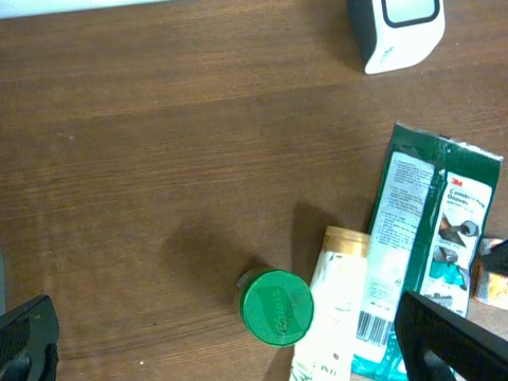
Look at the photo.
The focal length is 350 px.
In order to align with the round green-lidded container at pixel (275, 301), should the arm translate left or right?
Right.

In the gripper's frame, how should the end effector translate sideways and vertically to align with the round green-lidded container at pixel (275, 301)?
Right 4.3 cm / down 15.2 cm.

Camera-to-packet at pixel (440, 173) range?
42.2 cm.

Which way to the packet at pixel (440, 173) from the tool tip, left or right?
Right.

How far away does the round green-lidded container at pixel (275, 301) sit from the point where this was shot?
30.9 cm.

